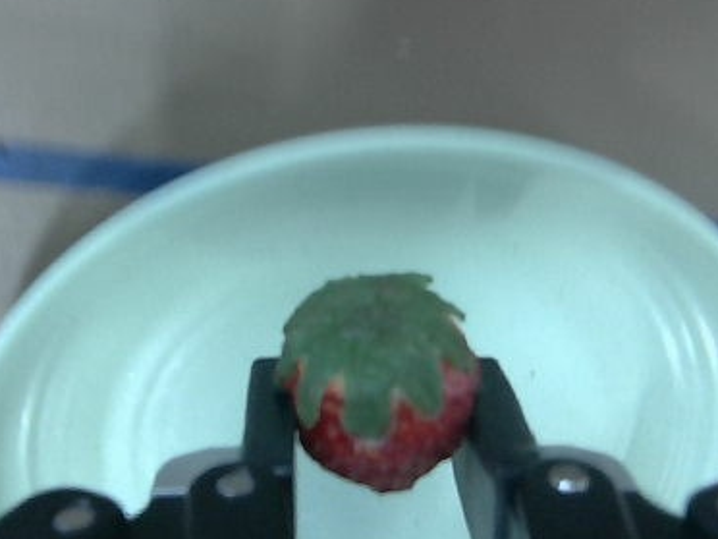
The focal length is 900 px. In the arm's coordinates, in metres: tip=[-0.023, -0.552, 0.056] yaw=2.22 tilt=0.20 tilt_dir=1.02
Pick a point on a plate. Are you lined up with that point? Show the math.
Plate: at (641, 342)
Going straight down, the gripper lands at: (377, 419)
Gap right in the picture: about 0.069 m
Gap up in the picture: about -0.018 m (measured parallel to the ground, though from here the point appears above the landing spot)
Picture right, in the arm's axes = (cos(yaw), sin(yaw)) = (cos(2.22), sin(2.22)) = (-0.605, 0.797)
Picture up, in the arm's axes = (-sin(yaw), cos(yaw)) = (-0.797, -0.605)
Move = gap right * picture right + gap up * picture up = 0.069 * (-0.605, 0.797) + (-0.018) * (-0.797, -0.605) = (-0.027, 0.066) m
Goal = tip + move = (-0.023, -0.552) + (-0.027, 0.066) = (-0.050, -0.486) m
Length of the move = sqrt((-0.027)^2 + 0.066^2) = 0.071 m
Lined up (within 0.02 m)? 0.071 >= 0.02, so no
